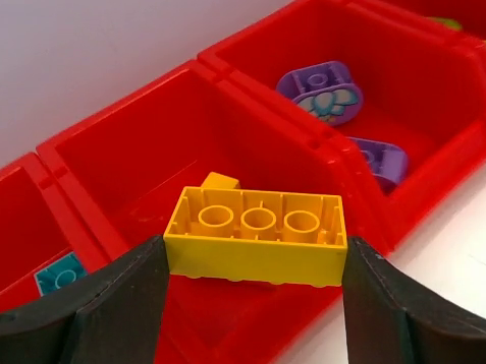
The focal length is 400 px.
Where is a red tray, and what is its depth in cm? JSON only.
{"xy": [432, 124], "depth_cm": 28.8}
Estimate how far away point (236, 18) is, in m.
0.33
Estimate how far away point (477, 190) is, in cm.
27.1
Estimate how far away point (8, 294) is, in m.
0.26
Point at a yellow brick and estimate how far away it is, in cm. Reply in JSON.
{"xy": [257, 237], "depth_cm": 13.4}
